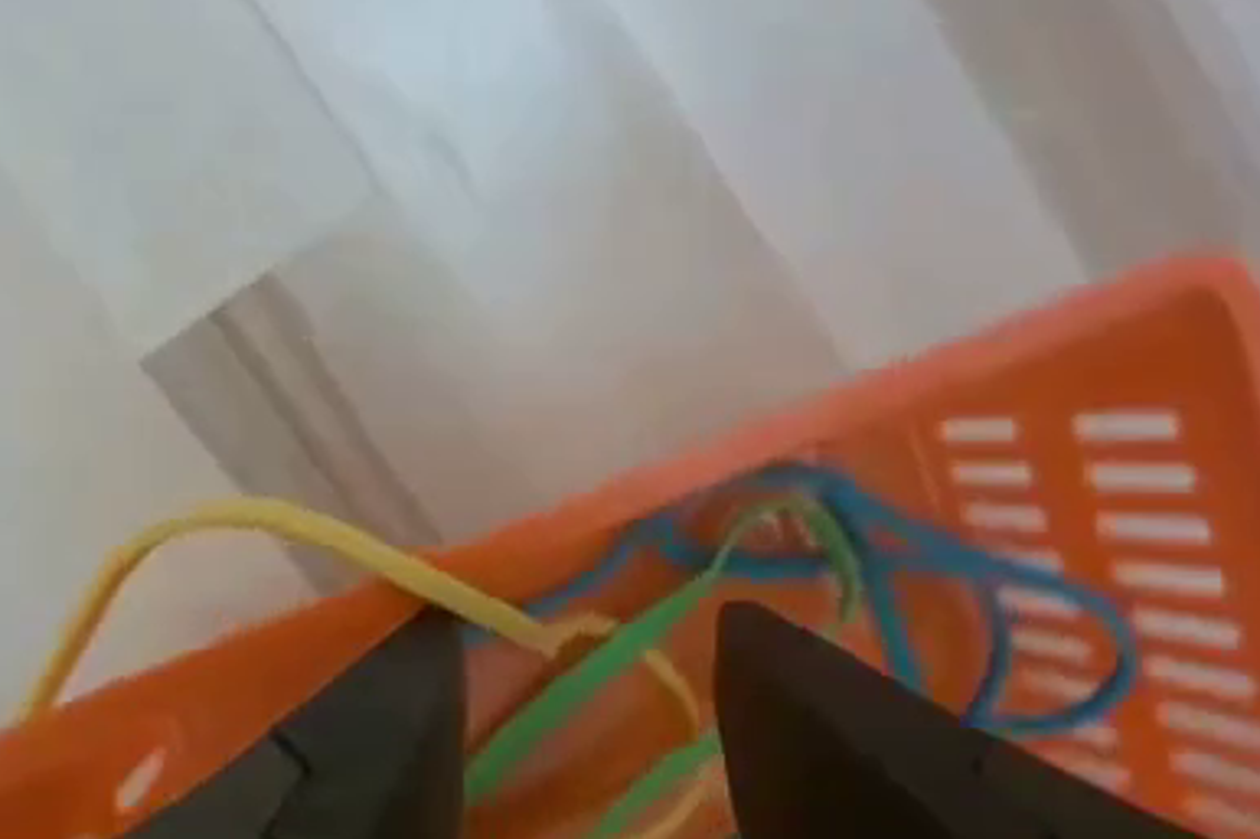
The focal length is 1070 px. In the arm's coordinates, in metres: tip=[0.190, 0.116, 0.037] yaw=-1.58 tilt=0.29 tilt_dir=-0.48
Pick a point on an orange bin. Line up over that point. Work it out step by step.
Orange bin: pixel (1232, 736)
Going straight down, the gripper lands at: (517, 543)
Error right in the image ~ 0.097 m
Error up in the image ~ -0.024 m
Image right, in the arm's axes = (cos(yaw), sin(yaw)) = (cos(-1.58), sin(-1.58)) = (-0.009, -1.000)
Image up, in the arm's axes = (-sin(yaw), cos(yaw)) = (1.000, -0.009)
Move = error right * image right + error up * image up = 0.097 * (-0.009, -1.000) + (-0.024) * (1.000, -0.009) = (-0.025, -0.097) m
New position = tip + move = (0.190, 0.116) + (-0.025, -0.097) = (0.165, 0.019) m
Distance to move = sqrt((-0.025)**2 + (-0.097)**2) = 0.100 m
Lined up to begin with (within 0.02 m)? 0.100 >= 0.02, so no
